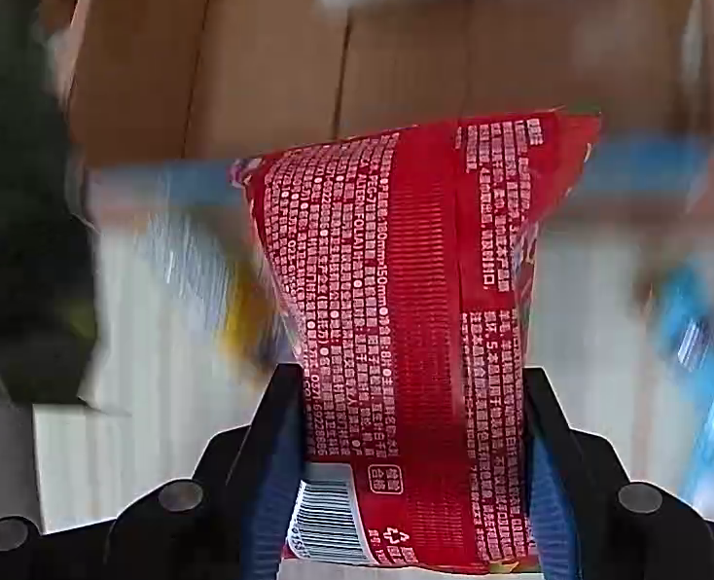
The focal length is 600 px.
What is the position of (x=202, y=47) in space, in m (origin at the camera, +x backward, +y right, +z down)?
(-0.422, -0.121, -0.182)

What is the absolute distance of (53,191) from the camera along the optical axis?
157mm

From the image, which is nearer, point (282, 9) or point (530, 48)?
point (530, 48)

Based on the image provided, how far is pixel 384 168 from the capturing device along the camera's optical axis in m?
0.110

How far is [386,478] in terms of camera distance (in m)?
0.110

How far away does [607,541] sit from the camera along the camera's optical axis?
70 millimetres

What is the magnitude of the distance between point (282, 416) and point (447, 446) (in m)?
0.030

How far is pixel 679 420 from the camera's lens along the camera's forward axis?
0.305 meters

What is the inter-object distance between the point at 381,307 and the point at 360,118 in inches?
11.09

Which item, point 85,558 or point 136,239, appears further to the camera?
point 136,239

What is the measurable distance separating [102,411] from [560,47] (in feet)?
1.472

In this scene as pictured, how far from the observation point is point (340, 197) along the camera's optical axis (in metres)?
0.111

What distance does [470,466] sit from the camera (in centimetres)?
10.5

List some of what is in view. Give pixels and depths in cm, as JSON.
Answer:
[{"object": "red pack", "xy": [413, 288], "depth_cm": 10.5}, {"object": "box", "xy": [267, 25], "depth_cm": 40.2}, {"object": "blue sachet", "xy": [705, 385], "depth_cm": 28.8}]

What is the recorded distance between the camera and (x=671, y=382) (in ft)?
1.012

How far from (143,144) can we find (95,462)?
283mm

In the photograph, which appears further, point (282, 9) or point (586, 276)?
point (282, 9)

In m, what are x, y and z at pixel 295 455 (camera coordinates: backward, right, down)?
(-0.107, -0.012, 0.030)
